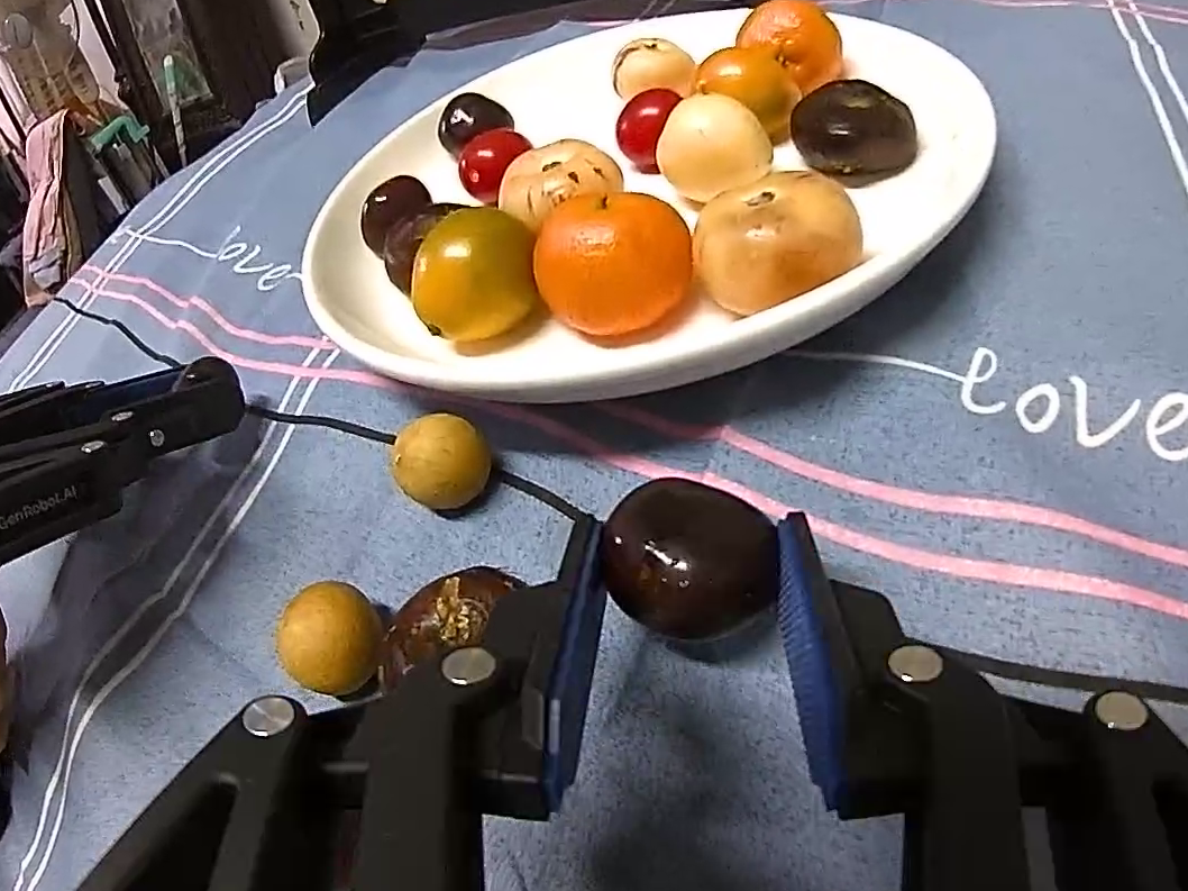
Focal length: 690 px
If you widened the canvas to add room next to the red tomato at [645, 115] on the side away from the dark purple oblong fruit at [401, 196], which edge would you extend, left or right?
Right
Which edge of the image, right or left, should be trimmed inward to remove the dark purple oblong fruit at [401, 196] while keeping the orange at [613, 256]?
Left
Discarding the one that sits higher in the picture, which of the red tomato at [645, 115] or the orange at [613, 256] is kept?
The orange
